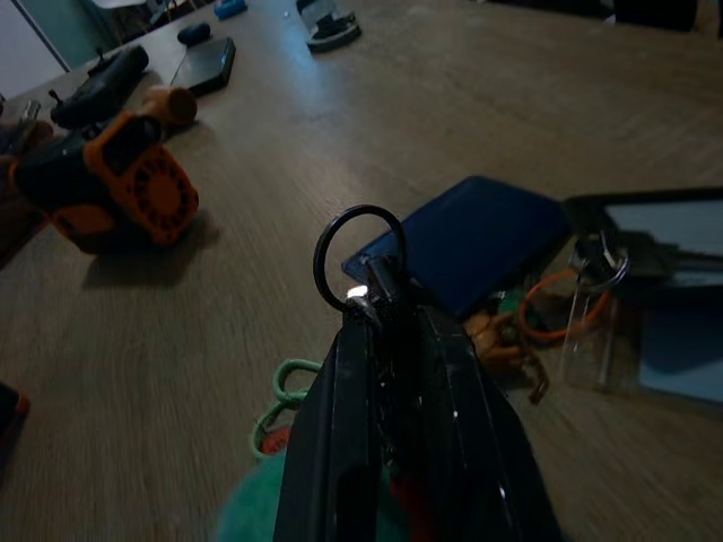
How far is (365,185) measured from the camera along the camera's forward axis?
12.18 inches

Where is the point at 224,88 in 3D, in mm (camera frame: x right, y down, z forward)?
(-161, -213, 531)

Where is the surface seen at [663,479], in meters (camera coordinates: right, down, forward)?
(0.096, 0.067, 0.143)

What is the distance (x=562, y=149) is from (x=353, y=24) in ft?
1.16

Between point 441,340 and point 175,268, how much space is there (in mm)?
263

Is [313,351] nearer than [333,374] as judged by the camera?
No

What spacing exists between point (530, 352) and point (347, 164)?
0.20m

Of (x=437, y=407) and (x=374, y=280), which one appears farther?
(x=374, y=280)

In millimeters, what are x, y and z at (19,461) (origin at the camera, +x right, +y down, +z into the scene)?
(-171, 96, 226)

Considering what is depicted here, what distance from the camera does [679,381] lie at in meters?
0.16

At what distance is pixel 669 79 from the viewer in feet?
0.97

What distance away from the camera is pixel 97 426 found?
0.23 metres

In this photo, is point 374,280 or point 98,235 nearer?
point 374,280

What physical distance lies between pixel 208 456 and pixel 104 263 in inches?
8.18

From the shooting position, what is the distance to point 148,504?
0.19 meters

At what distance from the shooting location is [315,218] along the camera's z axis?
0.30 metres

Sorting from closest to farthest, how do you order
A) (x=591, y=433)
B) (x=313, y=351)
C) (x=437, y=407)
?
(x=437, y=407) → (x=591, y=433) → (x=313, y=351)

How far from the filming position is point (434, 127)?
0.34m

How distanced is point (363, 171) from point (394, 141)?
3.7cm

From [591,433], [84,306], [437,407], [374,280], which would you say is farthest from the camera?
[84,306]

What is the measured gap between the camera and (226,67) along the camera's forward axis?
1.799 ft

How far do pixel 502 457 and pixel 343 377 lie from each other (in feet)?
0.09

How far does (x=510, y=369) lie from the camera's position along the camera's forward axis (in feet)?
0.59
